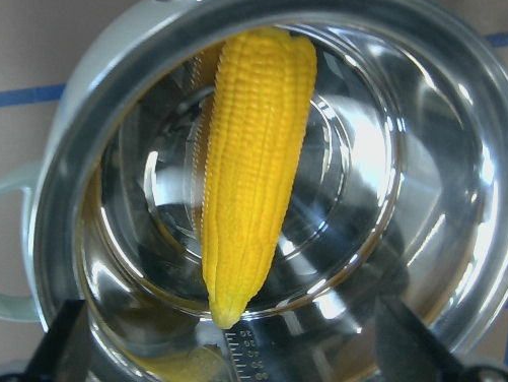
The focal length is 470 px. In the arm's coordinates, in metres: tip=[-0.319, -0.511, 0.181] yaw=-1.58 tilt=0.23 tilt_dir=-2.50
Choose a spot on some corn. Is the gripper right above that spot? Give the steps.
Corn: pixel (266, 72)
Spot straight below the gripper: (180, 170)
Gap right in the image ≈ 0.035 m
Gap up in the image ≈ 0.068 m
Image right, in the arm's axes = (cos(yaw), sin(yaw)) = (cos(-1.58), sin(-1.58)) = (-0.009, -1.000)
Image up, in the arm's axes = (-sin(yaw), cos(yaw)) = (1.000, -0.009)
Move = gap right × image right + gap up × image up = 0.035 × (-0.009, -1.000) + 0.068 × (1.000, -0.009) = (0.068, -0.036) m
Goal = tip + move = (-0.319, -0.511) + (0.068, -0.036) = (-0.251, -0.547) m
Length of the move = √(0.068² + (-0.036)²) = 0.077 m
Lined up (within 0.02 m)? 0.077 ≥ 0.02, so no
